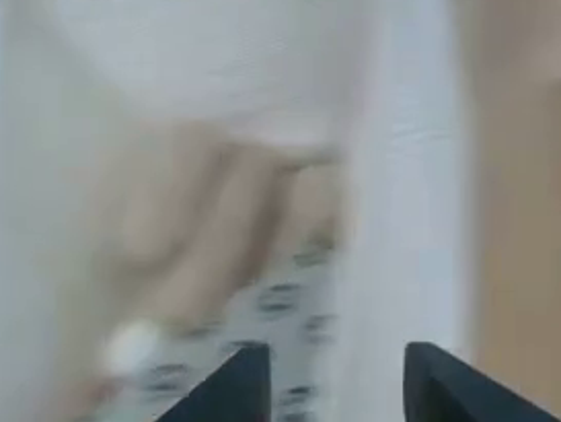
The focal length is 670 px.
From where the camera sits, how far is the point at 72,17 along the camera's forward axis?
0.50 metres

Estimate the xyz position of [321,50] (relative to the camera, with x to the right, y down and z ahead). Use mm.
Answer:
(28, -110, 473)

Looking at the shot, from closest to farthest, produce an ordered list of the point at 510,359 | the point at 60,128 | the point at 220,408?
the point at 220,408 < the point at 510,359 < the point at 60,128

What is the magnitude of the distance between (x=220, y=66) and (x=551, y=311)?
285 mm

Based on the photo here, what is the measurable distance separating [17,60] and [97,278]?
0.17 metres

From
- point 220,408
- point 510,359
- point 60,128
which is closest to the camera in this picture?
point 220,408

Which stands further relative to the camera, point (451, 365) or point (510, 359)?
point (510, 359)

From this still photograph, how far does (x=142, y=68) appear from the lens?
1.712 feet

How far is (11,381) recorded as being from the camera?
1.494 feet

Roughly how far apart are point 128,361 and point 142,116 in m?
0.20

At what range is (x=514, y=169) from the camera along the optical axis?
0.47 metres

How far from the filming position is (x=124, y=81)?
53.5cm

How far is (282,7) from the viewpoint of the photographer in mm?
454

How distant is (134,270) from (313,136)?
6.92 inches

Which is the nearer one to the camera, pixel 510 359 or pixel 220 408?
pixel 220 408

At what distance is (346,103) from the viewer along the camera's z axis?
19.79 inches

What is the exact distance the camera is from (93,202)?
0.53 m

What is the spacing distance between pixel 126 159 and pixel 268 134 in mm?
116

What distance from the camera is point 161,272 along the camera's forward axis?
49.8cm

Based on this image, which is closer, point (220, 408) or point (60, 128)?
point (220, 408)

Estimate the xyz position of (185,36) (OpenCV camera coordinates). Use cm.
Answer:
(-6.9, -12.5, 49.0)

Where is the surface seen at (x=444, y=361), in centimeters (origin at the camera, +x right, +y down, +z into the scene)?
(2.4, 2.2, 9.7)

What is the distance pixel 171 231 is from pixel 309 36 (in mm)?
172
